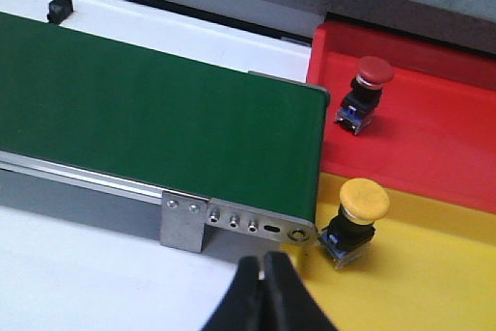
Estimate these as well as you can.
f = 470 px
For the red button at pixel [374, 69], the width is 35 millimeters.
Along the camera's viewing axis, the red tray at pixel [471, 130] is 543 millimeters out.
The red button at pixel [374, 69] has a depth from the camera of 459 millimeters.
